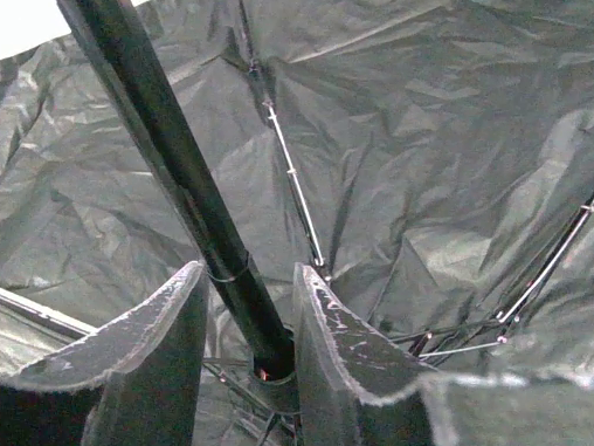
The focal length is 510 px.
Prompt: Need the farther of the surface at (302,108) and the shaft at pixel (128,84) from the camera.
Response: The surface at (302,108).

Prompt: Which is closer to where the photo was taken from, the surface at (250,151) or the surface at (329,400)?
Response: The surface at (329,400).

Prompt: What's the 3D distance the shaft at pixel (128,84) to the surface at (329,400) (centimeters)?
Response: Roughly 5.9 centimetres.

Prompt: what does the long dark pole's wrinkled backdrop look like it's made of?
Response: thin, crinkly fabric or plastic sheeting

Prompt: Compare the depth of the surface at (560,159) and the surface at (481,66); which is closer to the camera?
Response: The surface at (560,159).

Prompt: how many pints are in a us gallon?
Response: 8 pints

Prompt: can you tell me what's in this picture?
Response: it looks like the inside of an open umbrella, with a black shaft, thin metal ribs and wrinkled dark grey material, seen past two dark gripper fingers.

